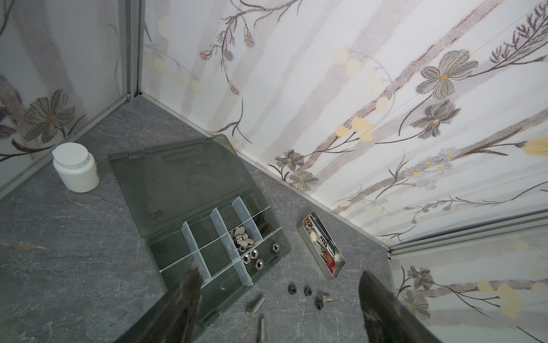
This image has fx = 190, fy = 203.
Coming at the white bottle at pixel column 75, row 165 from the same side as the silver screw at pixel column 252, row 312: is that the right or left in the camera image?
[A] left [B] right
[B]
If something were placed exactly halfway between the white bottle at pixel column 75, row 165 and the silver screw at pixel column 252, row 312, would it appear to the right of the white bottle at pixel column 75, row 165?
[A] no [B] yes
[B]
